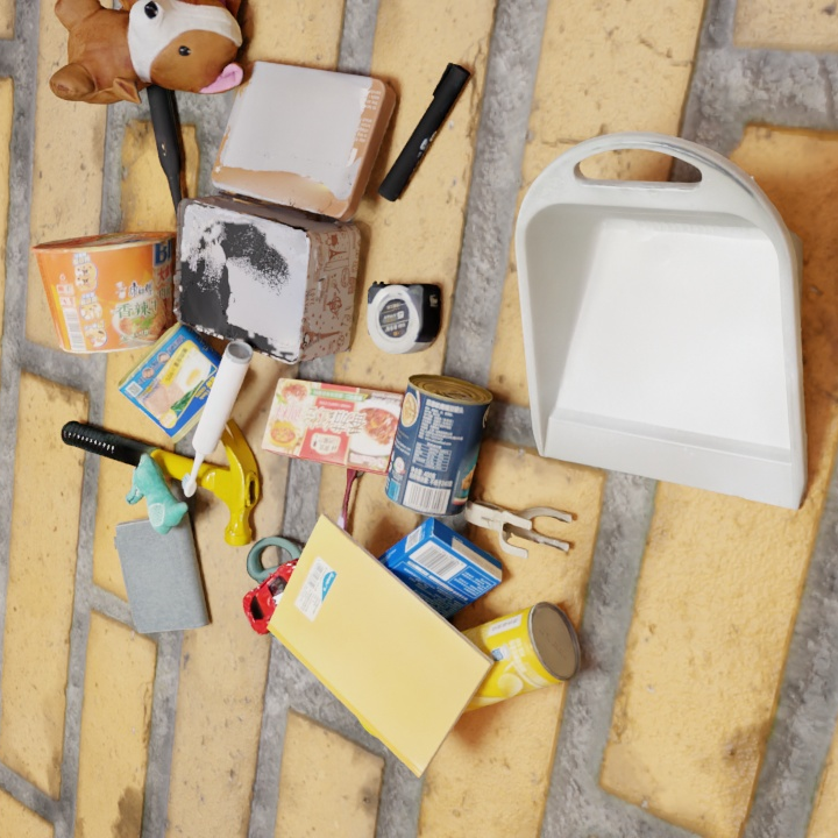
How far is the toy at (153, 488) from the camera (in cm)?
116.7
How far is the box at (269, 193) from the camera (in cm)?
101.7
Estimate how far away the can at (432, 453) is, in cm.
94.2
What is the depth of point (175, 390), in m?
1.074
